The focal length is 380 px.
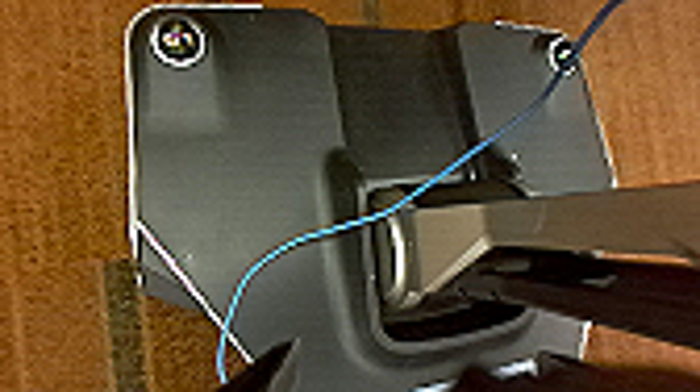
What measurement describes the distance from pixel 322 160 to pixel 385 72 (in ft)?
0.586

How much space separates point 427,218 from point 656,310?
0.158m

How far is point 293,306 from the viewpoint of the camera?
37.5 cm

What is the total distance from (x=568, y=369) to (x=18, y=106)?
2.583 ft

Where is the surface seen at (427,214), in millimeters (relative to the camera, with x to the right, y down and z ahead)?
(63, 15, 307)

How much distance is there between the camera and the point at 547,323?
0.471m

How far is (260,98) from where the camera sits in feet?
1.371

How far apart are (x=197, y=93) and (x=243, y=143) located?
71 mm

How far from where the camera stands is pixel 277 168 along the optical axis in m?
0.404

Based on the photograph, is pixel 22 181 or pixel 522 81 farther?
pixel 22 181

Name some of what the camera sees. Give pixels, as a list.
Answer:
- thin blue cable [314, 235]

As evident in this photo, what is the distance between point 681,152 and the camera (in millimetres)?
1045

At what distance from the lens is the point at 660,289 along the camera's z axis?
193mm

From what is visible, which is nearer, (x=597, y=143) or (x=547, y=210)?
(x=547, y=210)

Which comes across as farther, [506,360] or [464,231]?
[506,360]

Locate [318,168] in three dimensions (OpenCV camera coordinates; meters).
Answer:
(-0.034, -0.030, 0.415)

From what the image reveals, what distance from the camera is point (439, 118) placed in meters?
0.516

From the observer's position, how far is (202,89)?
402 millimetres
